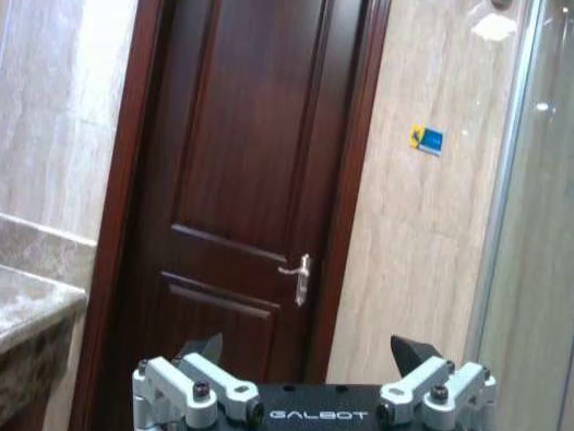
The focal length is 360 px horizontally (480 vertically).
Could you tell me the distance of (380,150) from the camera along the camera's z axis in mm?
1215

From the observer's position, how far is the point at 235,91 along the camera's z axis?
126.1 centimetres

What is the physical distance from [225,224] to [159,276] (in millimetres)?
259

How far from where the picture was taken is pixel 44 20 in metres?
1.118

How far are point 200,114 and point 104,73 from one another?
1.008ft

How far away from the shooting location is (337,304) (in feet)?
3.807

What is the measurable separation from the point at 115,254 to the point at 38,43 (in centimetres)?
54.9

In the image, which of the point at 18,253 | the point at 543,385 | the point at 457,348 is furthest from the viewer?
the point at 457,348

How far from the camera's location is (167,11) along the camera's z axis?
1.183 m

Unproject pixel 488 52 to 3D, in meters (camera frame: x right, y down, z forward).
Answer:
(0.716, -0.433, 1.258)

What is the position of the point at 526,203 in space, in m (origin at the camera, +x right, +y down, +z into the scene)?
(0.783, -0.029, 1.145)

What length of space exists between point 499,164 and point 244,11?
3.241 ft

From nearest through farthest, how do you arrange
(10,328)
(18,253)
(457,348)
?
(10,328) < (18,253) < (457,348)

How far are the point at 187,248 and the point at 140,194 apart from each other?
0.676 feet

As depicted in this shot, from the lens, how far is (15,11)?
3.648 feet

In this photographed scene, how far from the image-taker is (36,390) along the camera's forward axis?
3.096 feet

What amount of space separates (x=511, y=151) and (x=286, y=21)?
2.824 ft

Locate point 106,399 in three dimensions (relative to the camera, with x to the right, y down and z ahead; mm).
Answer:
(-606, 465, 1181)

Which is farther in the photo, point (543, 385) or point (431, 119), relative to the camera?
point (431, 119)

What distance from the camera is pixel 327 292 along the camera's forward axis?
45.76 inches

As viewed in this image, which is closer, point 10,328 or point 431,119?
point 10,328

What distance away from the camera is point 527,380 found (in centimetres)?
97.9

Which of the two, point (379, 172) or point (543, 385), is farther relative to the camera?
point (379, 172)
